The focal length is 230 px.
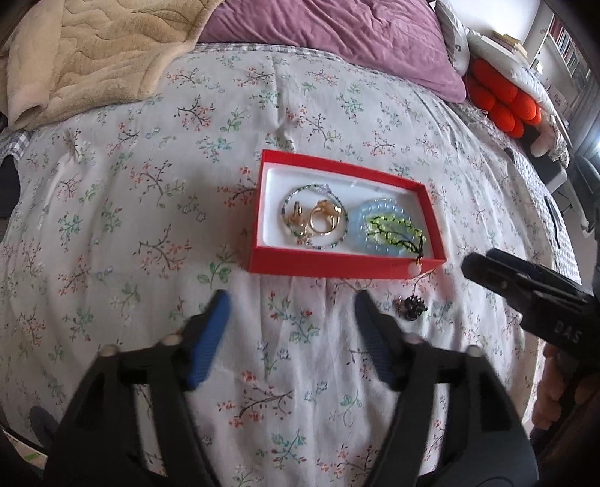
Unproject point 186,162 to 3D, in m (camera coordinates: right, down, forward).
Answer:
(-0.114, -0.081, 0.228)

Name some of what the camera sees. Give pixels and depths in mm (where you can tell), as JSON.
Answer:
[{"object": "bed", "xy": [112, 187], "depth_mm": 210}, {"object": "black cord", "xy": [419, 250]}, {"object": "dark pendant", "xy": [410, 309], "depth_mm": 203}, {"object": "red box", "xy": [323, 265], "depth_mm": 178}]

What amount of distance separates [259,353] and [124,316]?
122 millimetres

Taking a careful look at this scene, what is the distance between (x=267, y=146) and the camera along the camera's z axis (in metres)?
0.263

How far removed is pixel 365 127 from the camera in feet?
1.017

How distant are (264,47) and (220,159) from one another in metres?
0.305

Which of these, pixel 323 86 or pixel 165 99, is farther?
pixel 323 86

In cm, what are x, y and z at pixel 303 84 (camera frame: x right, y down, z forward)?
(1.9, -22.8, 29.2)

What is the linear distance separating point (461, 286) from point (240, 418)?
0.914ft

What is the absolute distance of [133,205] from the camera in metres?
0.199

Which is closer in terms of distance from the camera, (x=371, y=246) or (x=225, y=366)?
(x=225, y=366)

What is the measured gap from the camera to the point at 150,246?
0.601 ft

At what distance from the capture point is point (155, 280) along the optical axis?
0.561 ft

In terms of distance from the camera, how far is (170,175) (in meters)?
0.217

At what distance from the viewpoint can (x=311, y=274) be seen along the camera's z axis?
201mm

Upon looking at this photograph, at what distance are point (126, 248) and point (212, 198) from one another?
0.099 m

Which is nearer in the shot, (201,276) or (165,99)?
(201,276)

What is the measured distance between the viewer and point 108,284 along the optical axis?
6.37 inches
